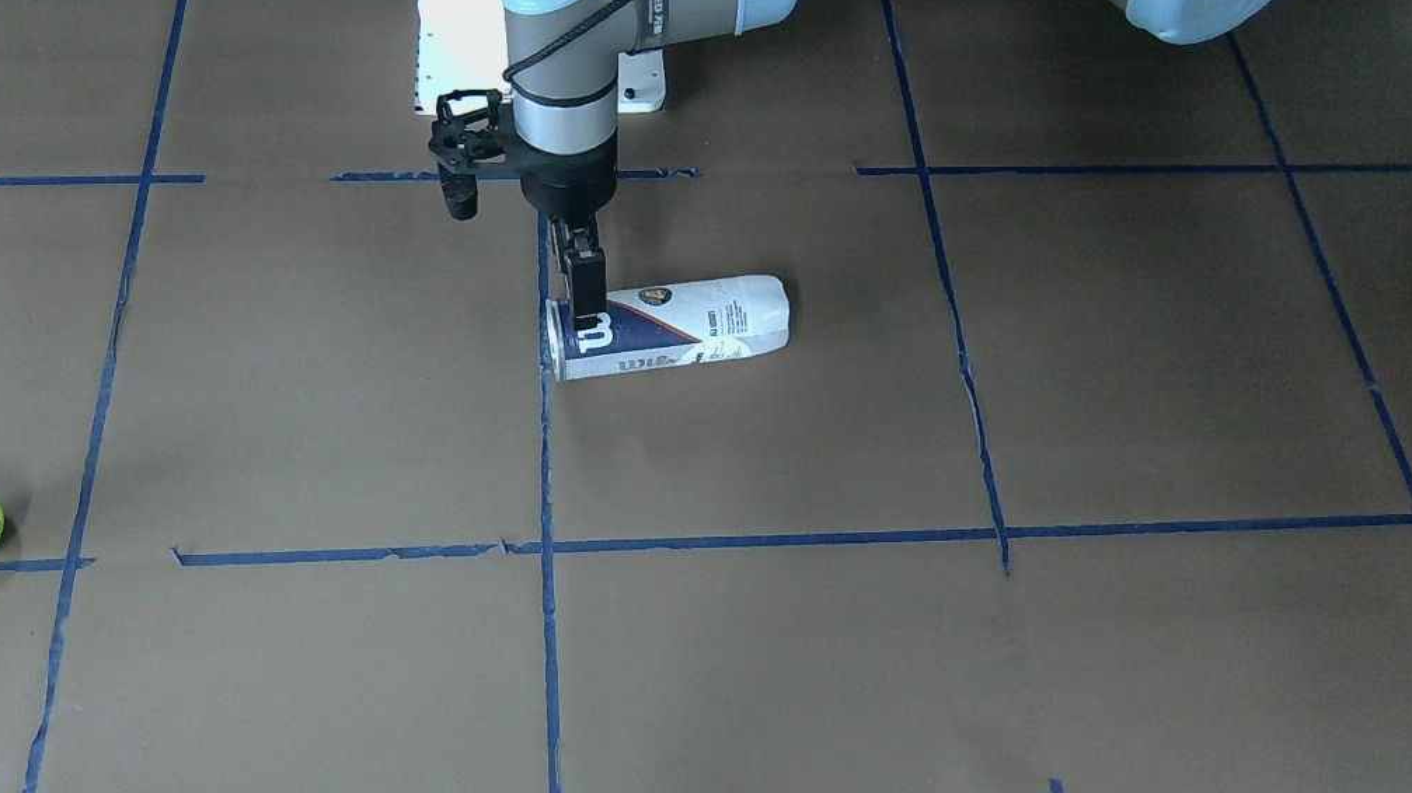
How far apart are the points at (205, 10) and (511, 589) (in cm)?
74.2
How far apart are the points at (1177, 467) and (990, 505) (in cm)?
18.1
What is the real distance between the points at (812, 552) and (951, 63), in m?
0.602
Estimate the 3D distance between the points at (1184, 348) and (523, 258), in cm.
65.4
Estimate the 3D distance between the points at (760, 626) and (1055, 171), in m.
0.599
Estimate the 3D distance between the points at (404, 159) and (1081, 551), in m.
0.751
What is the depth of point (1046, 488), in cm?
87.9
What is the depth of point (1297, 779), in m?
0.779
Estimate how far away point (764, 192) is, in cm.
100.2
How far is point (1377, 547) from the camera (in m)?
0.869
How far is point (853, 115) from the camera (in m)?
1.051
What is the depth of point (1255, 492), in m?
0.882
